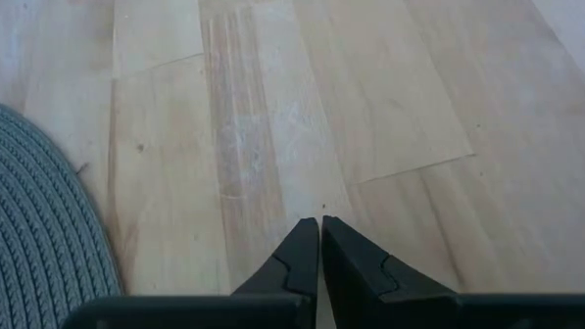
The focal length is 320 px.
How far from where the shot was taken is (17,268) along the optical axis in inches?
4.50

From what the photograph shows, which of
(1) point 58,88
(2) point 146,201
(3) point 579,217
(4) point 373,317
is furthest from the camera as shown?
(1) point 58,88

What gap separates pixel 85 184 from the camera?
12.5 centimetres

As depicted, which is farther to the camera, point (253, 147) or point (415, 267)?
point (253, 147)

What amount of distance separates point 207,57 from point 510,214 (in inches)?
4.99

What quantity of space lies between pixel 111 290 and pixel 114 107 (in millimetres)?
76

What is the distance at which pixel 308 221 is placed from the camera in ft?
0.328

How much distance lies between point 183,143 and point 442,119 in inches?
3.73

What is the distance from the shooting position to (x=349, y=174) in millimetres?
107

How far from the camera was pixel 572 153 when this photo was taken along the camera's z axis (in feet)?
0.326

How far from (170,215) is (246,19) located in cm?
9.1

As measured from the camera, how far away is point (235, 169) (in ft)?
0.374

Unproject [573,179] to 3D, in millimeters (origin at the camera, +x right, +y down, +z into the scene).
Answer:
(85, 5, 96)

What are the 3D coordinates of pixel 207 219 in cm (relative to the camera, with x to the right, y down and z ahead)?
(-3.0, 1.9, 11.0)

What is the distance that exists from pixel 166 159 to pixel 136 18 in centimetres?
8.6

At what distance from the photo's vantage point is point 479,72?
11.3 centimetres

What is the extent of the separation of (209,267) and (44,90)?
0.124 m

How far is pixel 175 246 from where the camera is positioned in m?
0.108

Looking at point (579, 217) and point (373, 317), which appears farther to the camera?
point (579, 217)

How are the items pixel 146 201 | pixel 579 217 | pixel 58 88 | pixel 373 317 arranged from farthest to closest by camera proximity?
pixel 58 88
pixel 146 201
pixel 579 217
pixel 373 317

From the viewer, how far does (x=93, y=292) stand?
106 mm

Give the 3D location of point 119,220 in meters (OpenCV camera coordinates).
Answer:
(-0.065, 0.021, 0.116)

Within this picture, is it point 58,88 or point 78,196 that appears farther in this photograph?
point 58,88
